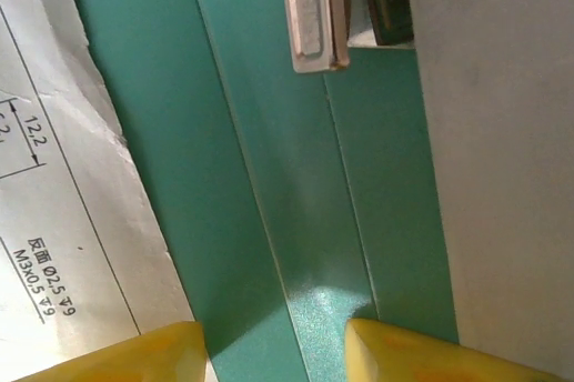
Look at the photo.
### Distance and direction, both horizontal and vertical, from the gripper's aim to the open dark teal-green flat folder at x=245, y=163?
left: 0.6 centimeters, up: 3.8 centimeters

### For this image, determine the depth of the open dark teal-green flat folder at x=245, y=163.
8.4 centimeters

